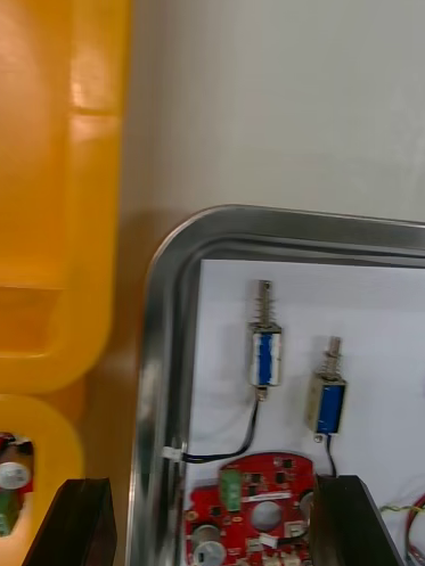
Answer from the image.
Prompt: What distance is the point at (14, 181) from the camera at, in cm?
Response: 19.6 cm

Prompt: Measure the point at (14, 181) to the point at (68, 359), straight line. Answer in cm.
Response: 9.2 cm

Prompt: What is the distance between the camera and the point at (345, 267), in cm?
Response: 23.1 cm

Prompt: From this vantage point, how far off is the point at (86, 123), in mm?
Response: 136 mm

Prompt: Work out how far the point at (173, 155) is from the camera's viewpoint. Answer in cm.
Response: 20.7 cm

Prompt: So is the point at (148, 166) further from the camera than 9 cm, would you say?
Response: Yes

